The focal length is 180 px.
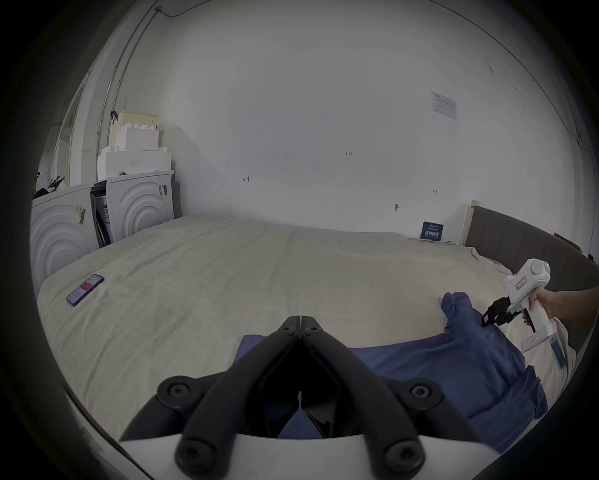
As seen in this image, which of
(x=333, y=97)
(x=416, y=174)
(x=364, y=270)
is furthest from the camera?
(x=416, y=174)

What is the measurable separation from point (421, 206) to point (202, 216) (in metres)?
1.447

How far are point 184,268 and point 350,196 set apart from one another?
926 mm

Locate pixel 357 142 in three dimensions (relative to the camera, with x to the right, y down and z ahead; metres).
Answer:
(0.337, -0.578, 0.901)

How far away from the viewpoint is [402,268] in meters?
0.574

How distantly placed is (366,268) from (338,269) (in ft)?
0.332

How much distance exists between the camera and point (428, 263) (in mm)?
605

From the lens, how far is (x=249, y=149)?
1.013 m

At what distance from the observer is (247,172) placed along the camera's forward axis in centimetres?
106.2

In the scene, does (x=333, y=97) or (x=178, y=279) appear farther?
(x=333, y=97)

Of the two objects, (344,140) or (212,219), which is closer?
(344,140)

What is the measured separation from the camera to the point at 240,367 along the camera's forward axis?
0.056 meters

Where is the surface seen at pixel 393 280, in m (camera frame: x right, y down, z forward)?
(0.292, 0.126, 0.497)

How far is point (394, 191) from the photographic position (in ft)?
3.132

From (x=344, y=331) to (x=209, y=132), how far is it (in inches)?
54.72

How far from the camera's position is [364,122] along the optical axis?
33.47 inches

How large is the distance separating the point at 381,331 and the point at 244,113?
1.310 m

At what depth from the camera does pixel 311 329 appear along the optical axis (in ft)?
0.300

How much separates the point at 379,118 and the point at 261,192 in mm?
876

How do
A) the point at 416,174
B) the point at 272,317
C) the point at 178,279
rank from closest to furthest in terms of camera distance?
the point at 272,317 → the point at 178,279 → the point at 416,174

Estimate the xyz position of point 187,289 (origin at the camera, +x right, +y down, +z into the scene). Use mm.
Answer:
(-285, 124, 380)

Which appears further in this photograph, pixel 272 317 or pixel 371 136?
pixel 371 136

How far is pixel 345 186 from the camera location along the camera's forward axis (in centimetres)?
99.7
